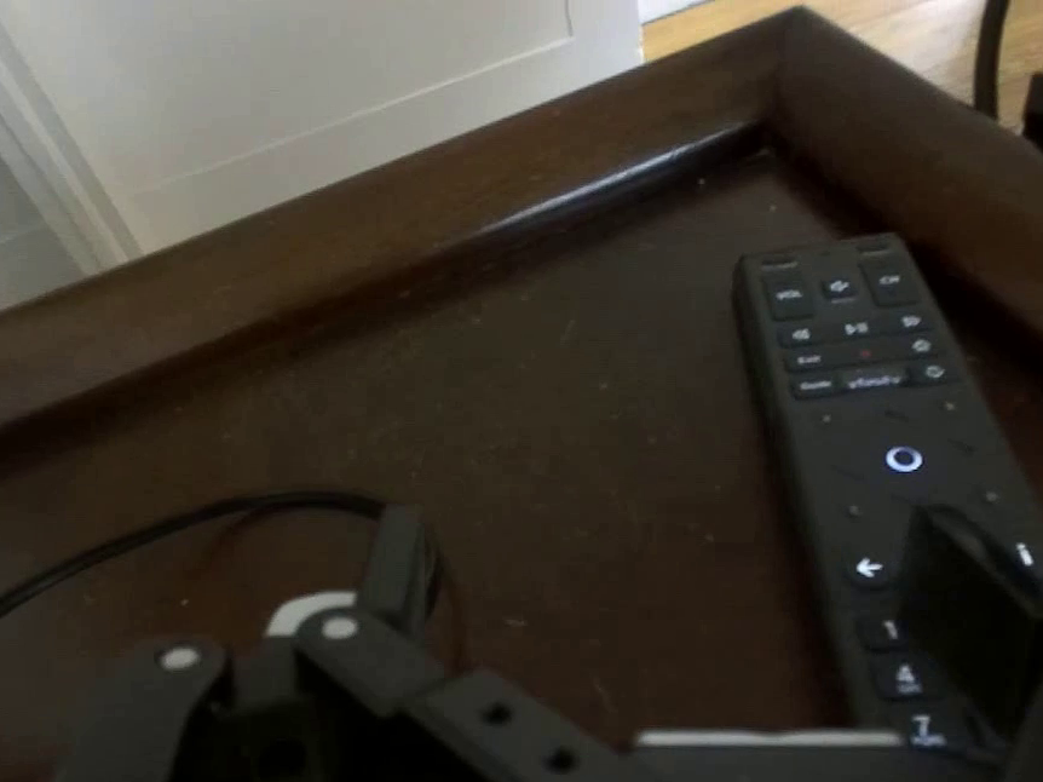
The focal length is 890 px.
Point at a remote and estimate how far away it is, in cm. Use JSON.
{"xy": [888, 443], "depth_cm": 18.7}
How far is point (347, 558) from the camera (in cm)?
22.7
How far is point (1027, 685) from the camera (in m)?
0.125
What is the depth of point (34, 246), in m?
1.389
